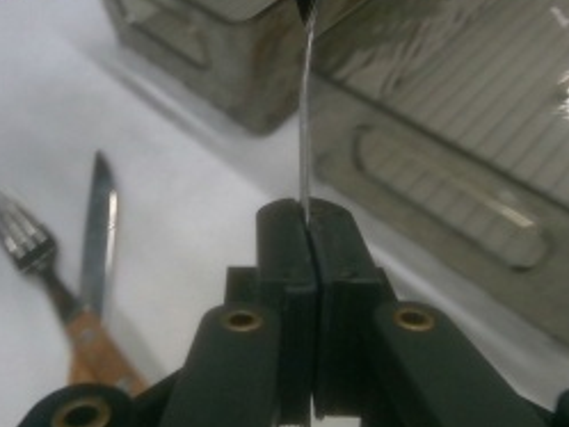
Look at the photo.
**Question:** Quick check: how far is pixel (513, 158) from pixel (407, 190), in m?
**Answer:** 0.085

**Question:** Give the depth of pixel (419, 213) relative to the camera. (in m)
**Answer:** 0.216

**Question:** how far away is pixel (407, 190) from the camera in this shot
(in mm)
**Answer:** 210

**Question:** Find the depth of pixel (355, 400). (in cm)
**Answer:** 8.0

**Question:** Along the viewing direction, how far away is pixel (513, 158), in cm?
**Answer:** 26.0

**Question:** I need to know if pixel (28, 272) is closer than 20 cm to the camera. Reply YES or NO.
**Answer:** NO

